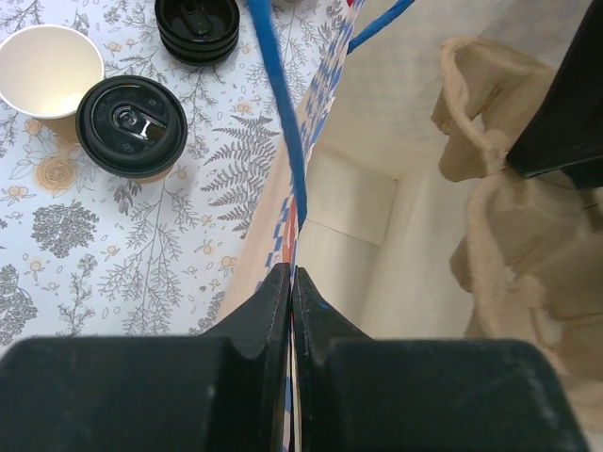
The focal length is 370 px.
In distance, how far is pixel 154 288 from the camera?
38.0 cm

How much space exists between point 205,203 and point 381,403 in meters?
0.393

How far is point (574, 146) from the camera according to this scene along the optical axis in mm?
149

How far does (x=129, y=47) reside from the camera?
425mm

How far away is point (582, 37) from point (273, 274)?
6.00 inches

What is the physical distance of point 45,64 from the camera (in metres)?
0.345

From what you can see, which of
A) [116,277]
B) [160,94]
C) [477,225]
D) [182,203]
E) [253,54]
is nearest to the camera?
[477,225]

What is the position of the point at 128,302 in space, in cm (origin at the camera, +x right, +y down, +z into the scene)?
(-16.8, 7.4, 37.3)

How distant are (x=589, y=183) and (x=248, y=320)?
17.5 cm

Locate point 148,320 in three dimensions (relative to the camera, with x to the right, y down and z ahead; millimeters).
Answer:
(-148, 93, 373)

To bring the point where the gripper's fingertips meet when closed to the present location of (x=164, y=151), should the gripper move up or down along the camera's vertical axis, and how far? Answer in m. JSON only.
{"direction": "up", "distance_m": 0.084}

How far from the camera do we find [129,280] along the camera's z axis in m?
0.378

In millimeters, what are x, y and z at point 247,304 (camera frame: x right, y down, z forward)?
(-13, 20, 99)

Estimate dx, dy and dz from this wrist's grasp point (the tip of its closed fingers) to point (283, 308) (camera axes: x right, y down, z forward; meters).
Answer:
(-0.002, 0.003, -0.051)

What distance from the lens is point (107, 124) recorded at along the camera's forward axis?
29.6 cm

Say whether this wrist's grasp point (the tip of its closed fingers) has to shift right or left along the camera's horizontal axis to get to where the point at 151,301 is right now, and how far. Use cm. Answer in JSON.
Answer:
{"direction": "left", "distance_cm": 14.5}

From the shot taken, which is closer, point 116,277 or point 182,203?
point 116,277

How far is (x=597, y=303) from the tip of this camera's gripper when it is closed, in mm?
145

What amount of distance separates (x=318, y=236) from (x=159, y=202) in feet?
0.587

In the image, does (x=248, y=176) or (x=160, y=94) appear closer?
(x=160, y=94)

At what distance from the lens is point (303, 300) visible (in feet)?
0.336

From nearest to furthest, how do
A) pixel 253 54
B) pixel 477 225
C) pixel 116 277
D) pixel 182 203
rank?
pixel 477 225, pixel 116 277, pixel 182 203, pixel 253 54

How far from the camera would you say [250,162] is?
42.5cm

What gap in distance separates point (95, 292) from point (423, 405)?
403 millimetres

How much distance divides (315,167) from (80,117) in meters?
0.245

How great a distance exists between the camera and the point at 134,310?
1.224 ft

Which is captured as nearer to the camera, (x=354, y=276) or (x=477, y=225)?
(x=477, y=225)
